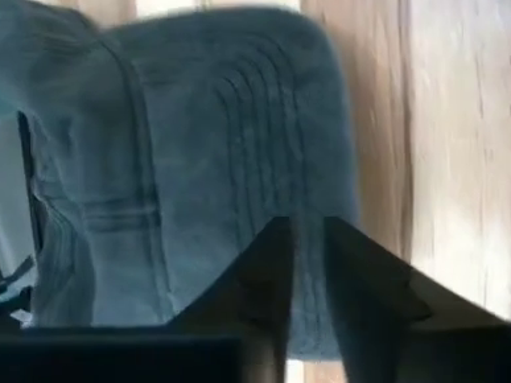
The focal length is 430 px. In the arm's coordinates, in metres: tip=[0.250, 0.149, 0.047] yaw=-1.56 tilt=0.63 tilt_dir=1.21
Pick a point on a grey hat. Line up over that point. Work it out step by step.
Grey hat: at (197, 159)
Going straight down, the gripper lands at: (387, 193)
Offset right in the image ≈ -0.047 m
Offset up in the image ≈ 0.015 m
Image right, in the arm's axes = (cos(yaw), sin(yaw)) = (cos(-1.56), sin(-1.56)) = (0.011, -1.000)
Image up, in the arm's axes = (-sin(yaw), cos(yaw)) = (1.000, 0.011)
Move = offset right × image right + offset up × image up = -0.047 × (0.011, -1.000) + 0.015 × (1.000, 0.011) = (0.014, 0.047) m
Goal = tip + move = (0.250, 0.149) + (0.014, 0.047) = (0.264, 0.196) m
Length of the move = √(0.014² + 0.047²) = 0.049 m
Lined up already (within 0.02 m)? 0.049 ≥ 0.02, so no
